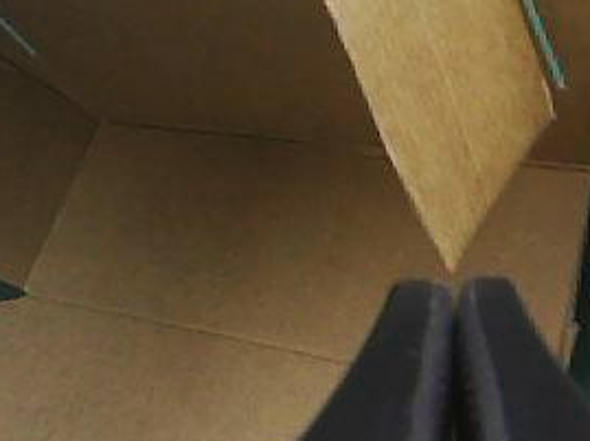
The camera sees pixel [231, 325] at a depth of 50.4 cm.
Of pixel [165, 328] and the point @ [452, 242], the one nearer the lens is the point @ [452, 242].
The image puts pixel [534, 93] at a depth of 35.5 cm.
